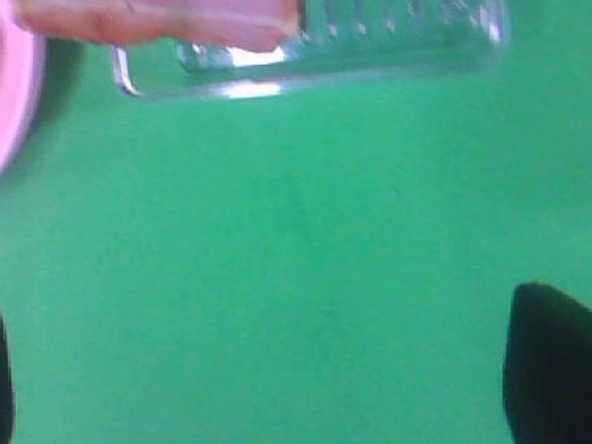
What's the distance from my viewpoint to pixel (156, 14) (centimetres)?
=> 26.4 cm.
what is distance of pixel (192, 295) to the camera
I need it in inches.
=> 13.3 in.
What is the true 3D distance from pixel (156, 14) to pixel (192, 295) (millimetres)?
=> 126 mm.
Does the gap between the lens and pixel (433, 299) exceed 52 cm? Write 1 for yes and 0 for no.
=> 0
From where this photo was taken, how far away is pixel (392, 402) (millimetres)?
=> 330 mm.
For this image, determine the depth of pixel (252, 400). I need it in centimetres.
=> 34.3 cm.
